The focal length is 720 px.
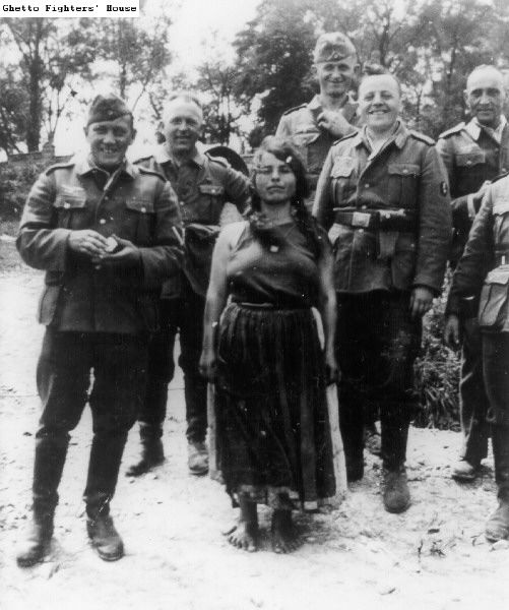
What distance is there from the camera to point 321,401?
3.40m

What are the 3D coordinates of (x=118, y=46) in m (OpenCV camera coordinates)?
(-3.22, -6.11, 16.92)

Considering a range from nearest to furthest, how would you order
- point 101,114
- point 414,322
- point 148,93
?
point 101,114 < point 414,322 < point 148,93

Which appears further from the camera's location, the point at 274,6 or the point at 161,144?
the point at 274,6

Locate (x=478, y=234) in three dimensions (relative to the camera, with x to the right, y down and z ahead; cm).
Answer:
(116, -37, 371)

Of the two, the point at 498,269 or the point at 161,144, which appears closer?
the point at 498,269

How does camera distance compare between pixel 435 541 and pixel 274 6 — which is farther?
pixel 274 6

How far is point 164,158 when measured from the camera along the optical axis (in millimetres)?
4297

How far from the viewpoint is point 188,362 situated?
4434 mm

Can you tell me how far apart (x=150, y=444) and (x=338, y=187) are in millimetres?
1926

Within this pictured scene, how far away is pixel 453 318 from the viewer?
3975mm

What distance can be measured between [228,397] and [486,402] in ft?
5.96

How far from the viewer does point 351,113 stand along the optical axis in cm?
458

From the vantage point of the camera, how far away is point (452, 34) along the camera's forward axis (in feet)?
33.5

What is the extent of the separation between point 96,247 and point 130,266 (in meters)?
0.21

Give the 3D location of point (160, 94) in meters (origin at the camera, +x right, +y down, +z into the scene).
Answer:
(-2.67, -5.95, 20.20)

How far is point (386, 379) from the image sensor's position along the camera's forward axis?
12.8ft

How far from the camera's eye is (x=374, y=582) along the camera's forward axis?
318 cm

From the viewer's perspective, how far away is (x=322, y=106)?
4574 mm

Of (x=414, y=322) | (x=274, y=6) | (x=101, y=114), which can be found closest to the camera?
(x=101, y=114)

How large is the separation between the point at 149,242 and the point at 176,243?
13 cm

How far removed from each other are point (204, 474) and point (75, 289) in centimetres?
166

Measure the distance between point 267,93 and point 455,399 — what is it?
29.6 ft
